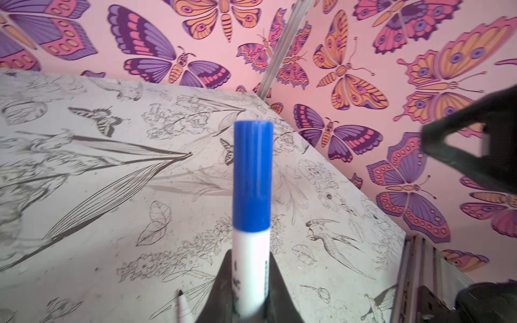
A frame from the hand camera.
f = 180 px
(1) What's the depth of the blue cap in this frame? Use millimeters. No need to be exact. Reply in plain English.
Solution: 57mm, roughly.
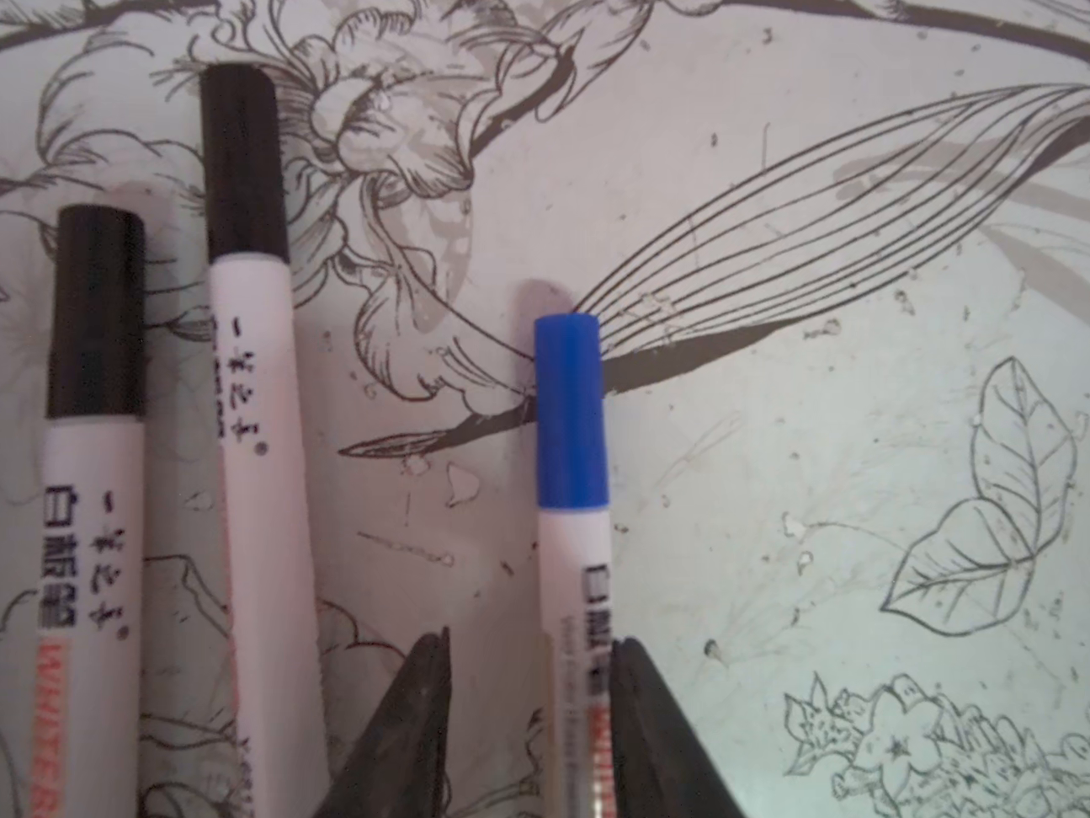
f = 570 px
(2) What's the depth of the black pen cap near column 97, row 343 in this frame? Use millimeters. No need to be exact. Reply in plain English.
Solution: 96mm, roughly.
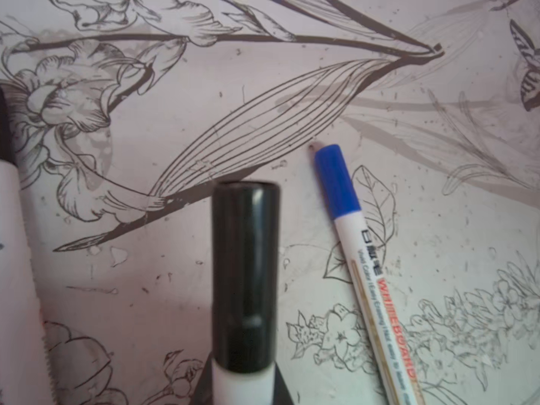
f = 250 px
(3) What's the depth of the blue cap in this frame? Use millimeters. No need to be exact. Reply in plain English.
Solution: 124mm, roughly.
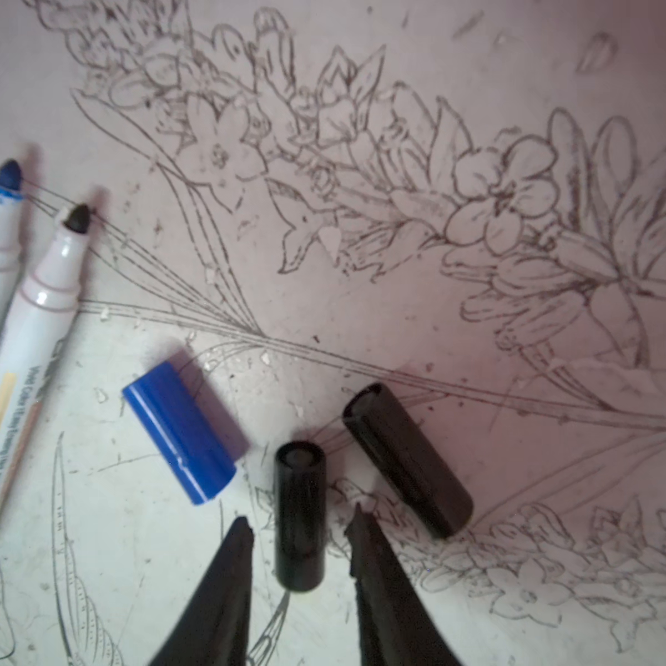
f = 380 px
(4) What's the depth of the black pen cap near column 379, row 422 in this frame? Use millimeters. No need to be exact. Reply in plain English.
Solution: 84mm, roughly.
